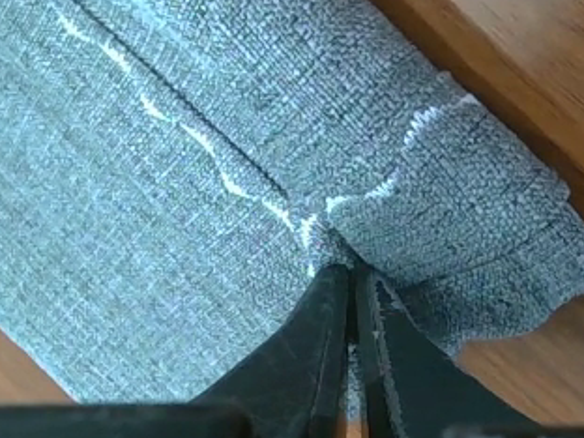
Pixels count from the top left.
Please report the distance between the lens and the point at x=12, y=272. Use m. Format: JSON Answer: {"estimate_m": 0.214}
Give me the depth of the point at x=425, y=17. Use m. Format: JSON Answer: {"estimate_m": 0.121}
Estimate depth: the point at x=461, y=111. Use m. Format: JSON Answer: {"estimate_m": 0.120}
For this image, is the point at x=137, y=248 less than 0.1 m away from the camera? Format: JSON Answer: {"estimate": false}
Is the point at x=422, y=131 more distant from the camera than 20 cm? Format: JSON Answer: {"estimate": false}
